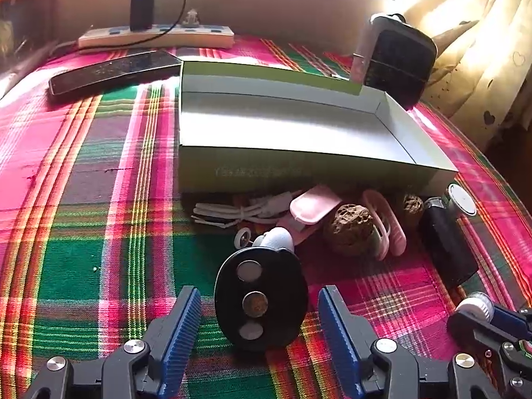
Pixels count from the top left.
Horizontally in the camera view, the space between the black oval gadget and the white power strip lies on which side of the white power strip, left or right? Answer: right
Turn this photo 90° to the right: does the black stapler end up above or below the dark phone? Answer: below
Suppose the white power strip gets flicked horizontally so it crosses the whole picture before leaving. Does it go left or right? Answer: right
Were both items moved onto the same ray from the camera without changing their distances, which would be the occluder, the white power strip or the black oval gadget? Answer: the black oval gadget
When the black oval gadget is pulled away from the black stapler, which side of the black oval gadget goes first, left or right? Answer: left
Suppose the black oval gadget and the black stapler were aligned directly in front of the lens, one behind the other. Which would hide the other, the black oval gadget or the black stapler? Answer: the black oval gadget
